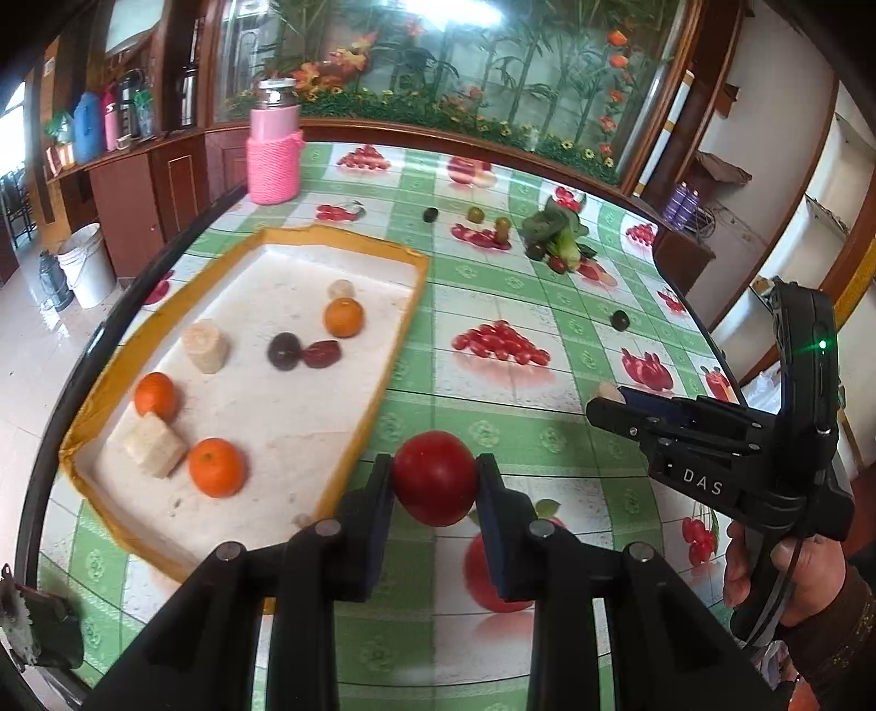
A robot must reject the incorrect claim about distance to the camera. Which does it reject: the tangerine located at column 217, row 467 is nearer or the dark fruit located at column 284, row 351 is nearer? The dark fruit is nearer.
A time-of-flight sensor at the camera times light round trips. Which gives the longer round trip: the tangerine located at column 217, row 467 or the pink bottle located at column 275, row 141? The pink bottle.
To reach the red tomato located at column 433, row 467 starting at the tangerine located at column 217, row 467, which would be the wrong way to move in the image, right or left? Left.
If you crop this photo from the bottom edge upward, is the red tomato located at column 433, row 467 the last of the two to be cut away, compared with the pink bottle located at column 275, row 141? No.
To get the tangerine located at column 217, row 467 out of the picture by the shortest sideways route, do I slide it left or right? Left.
If the yellow-rimmed tray located at column 299, row 425 were pushed to the right in the image, would it end up nearer the photo's centre? Yes.
